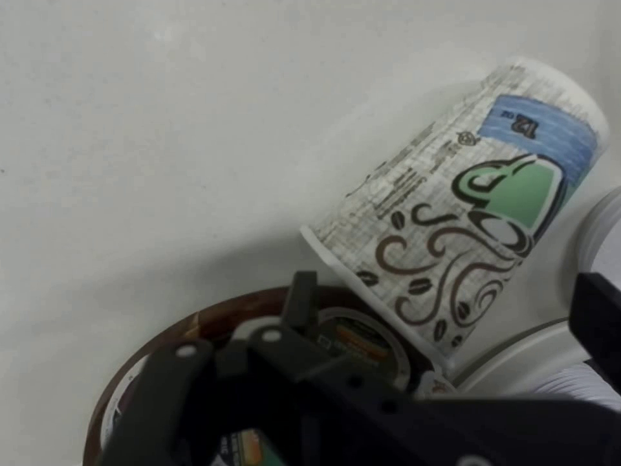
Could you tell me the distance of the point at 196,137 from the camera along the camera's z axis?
20.2 cm

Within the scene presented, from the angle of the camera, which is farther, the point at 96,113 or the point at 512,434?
the point at 96,113

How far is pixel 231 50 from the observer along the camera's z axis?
0.19 metres

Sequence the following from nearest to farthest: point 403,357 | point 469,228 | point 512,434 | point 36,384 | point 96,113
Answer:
point 512,434
point 469,228
point 96,113
point 403,357
point 36,384

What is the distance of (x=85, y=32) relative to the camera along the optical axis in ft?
0.58

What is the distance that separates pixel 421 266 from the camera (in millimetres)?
163

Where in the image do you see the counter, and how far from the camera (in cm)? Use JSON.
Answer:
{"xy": [130, 143], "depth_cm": 19.7}

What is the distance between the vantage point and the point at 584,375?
0.31 meters

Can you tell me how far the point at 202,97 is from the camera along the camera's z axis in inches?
7.68

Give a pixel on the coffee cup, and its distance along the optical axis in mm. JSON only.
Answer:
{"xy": [455, 210], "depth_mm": 166}

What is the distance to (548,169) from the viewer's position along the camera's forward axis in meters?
0.17

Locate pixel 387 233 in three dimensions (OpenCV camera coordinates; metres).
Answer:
(0.028, 0.000, 0.169)

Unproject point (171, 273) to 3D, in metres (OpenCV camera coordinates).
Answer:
(-0.063, 0.019, 0.225)

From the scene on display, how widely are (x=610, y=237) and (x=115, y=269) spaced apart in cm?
27.2

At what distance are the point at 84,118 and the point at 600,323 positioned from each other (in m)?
0.19

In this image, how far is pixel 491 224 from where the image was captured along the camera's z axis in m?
0.17

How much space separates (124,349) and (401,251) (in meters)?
0.15

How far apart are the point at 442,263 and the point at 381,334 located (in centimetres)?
6.5

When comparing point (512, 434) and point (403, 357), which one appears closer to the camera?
point (512, 434)
